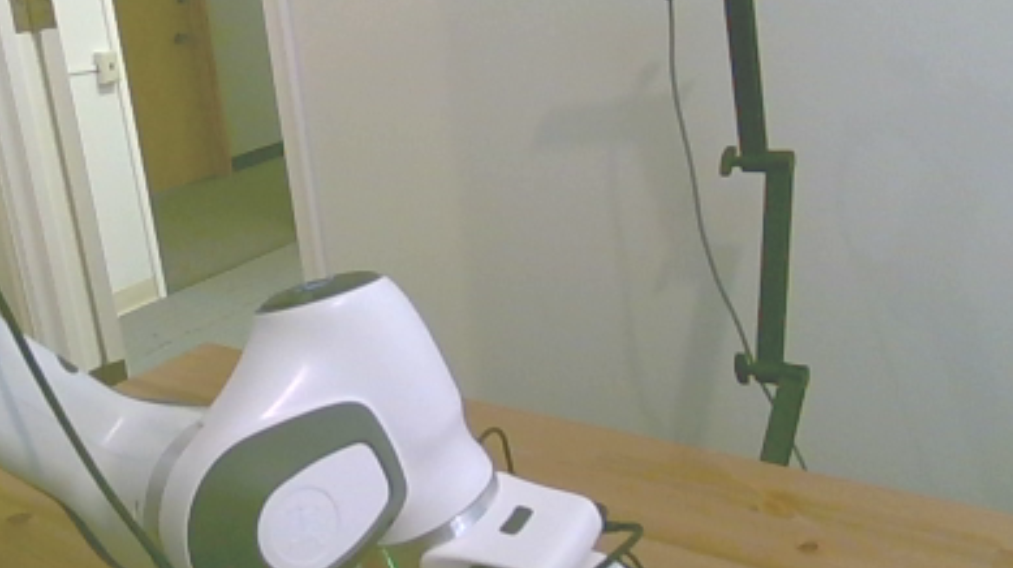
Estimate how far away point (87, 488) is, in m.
0.531
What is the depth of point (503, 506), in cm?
52.7
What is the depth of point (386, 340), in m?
0.502
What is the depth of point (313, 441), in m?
0.460
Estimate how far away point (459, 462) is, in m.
0.520
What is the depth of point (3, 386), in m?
0.502
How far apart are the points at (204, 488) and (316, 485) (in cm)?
4.9
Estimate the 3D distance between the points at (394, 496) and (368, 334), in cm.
7.7
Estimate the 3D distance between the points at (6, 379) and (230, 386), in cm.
11.2
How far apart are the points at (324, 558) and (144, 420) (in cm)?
14.2
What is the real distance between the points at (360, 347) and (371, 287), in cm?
3.2
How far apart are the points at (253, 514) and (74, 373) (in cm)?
14.6
